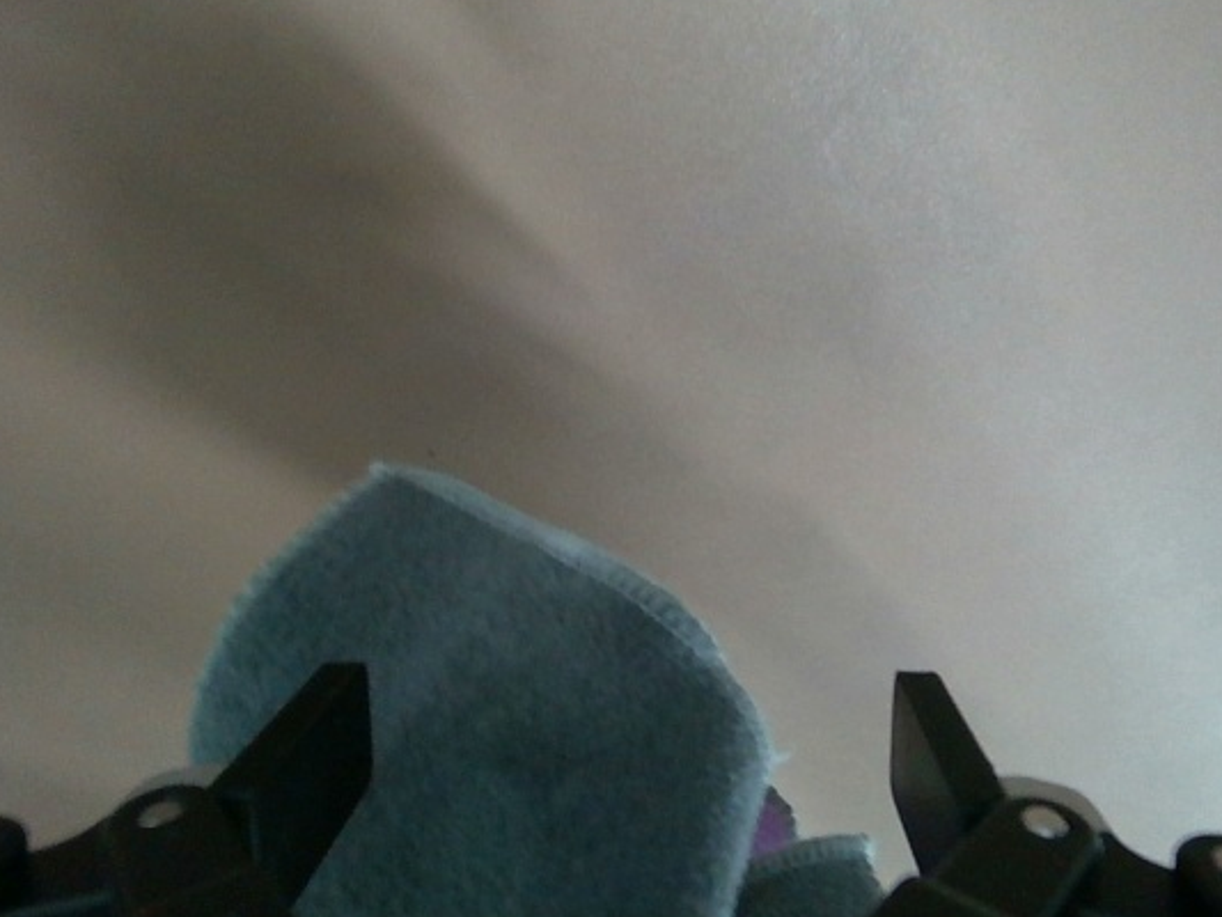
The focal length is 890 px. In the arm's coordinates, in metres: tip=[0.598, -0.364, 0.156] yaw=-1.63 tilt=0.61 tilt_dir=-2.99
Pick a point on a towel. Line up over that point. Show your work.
Towel: at (498, 707)
Where the gripper would land: (627, 677)
Gap right in the image ≈ -0.025 m
Gap up in the image ≈ -0.005 m
Image right, in the arm's axes = (cos(yaw), sin(yaw)) = (cos(-1.63), sin(-1.63)) = (-0.059, -0.998)
Image up, in the arm's axes = (-sin(yaw), cos(yaw)) = (0.998, -0.059)
Move = gap right × image right + gap up × image up = -0.025 × (-0.059, -0.998) + (-0.005) × (0.998, -0.059) = (-0.004, 0.025) m
New position = tip + move = (0.598, -0.364) + (-0.004, 0.025) = (0.594, -0.339) m
Distance to move = √((-0.004)² + 0.025²) = 0.025 m
Lined up before the move (within 0.02 m)? 0.025 ≥ 0.02, so no
